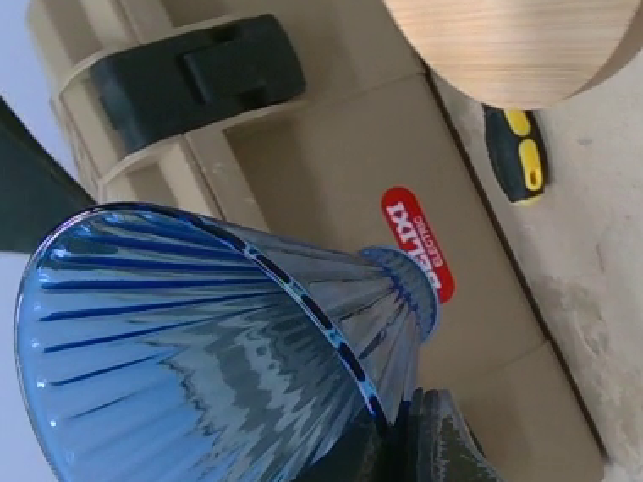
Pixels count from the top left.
camera range to the point at (17, 443) = 622 millimeters
the point at (298, 203)/the point at (247, 432) closer to camera = the point at (247, 432)
which nearer the point at (434, 210) or the point at (158, 115) = the point at (158, 115)
